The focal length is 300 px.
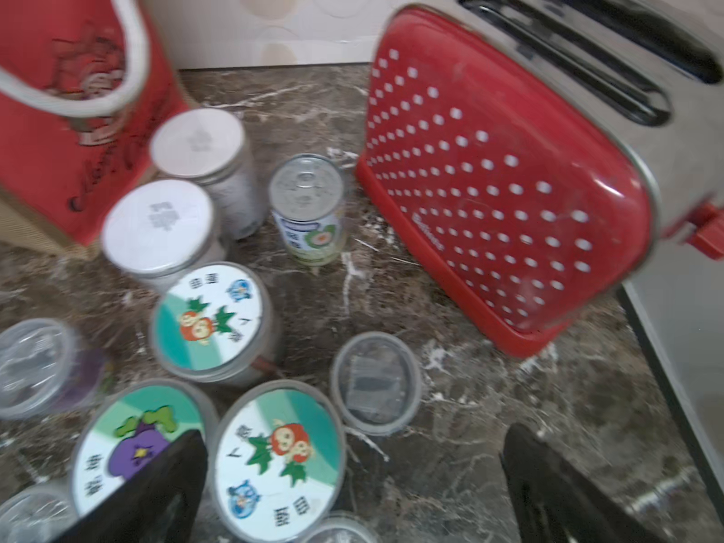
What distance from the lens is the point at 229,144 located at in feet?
0.903

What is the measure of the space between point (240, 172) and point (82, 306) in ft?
0.710

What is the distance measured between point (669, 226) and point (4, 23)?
447 mm

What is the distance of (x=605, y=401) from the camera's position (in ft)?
0.953

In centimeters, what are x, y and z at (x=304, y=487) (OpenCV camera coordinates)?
(-3.5, 11.9, 18.0)

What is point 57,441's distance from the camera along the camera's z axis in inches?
10.19

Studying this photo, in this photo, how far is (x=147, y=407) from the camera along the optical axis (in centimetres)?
19.4

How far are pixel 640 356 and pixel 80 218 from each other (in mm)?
591

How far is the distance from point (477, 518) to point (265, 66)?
0.622 m

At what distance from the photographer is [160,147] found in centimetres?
27.2

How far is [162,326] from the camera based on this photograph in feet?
0.706

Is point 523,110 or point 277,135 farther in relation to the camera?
point 277,135

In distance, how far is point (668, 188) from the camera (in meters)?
0.157

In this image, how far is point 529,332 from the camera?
26.7 cm

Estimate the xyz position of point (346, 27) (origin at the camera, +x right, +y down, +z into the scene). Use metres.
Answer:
(-0.026, -0.369, 0.489)

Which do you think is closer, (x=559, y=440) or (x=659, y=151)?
(x=659, y=151)

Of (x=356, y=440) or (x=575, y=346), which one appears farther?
(x=575, y=346)

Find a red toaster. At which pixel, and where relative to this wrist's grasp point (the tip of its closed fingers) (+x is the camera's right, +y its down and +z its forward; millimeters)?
(509, 197), offset (99, -96, 107)
